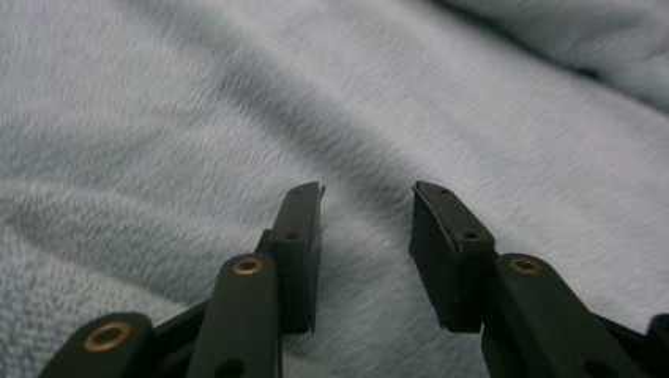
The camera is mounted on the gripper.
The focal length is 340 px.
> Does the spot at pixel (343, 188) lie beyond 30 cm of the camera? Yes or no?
No
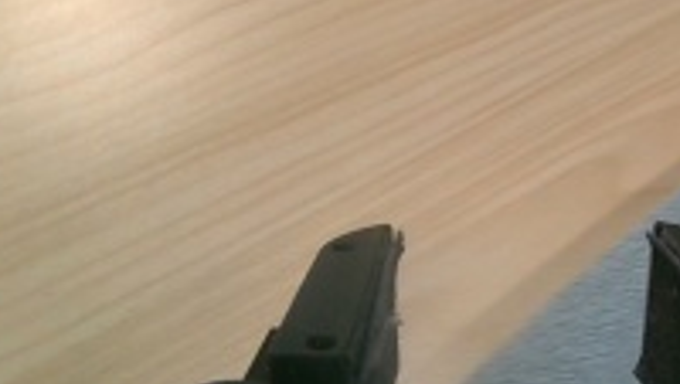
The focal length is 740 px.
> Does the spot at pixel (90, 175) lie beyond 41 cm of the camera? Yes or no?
No
